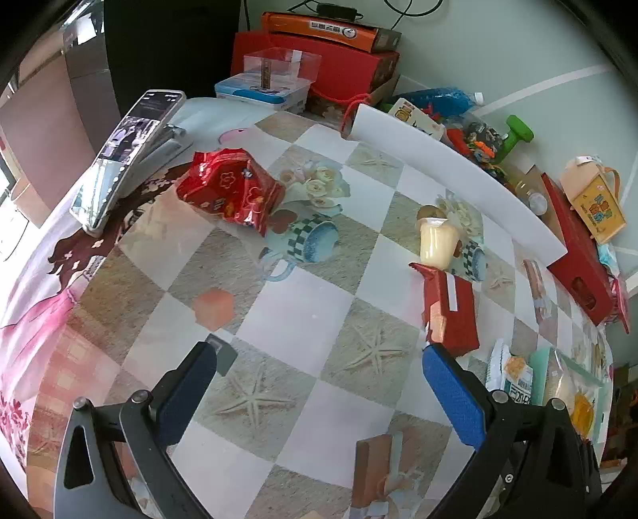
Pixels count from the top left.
What's the depth to the surface at (344, 482)?
Answer: about 12.1cm
The surface at (347, 373) — depth?
Answer: about 15.7cm
Camera-wise, the surface at (361, 186) or the surface at (130, 224), which is closer?
Answer: the surface at (130, 224)
The surface at (323, 382): less than 30cm from camera?
Answer: yes
Estimate the camera's range to the surface at (134, 346).
Answer: about 13.1cm
What's the 3D distance the surface at (130, 224) to the surface at (361, 186)?
Answer: about 22.6cm
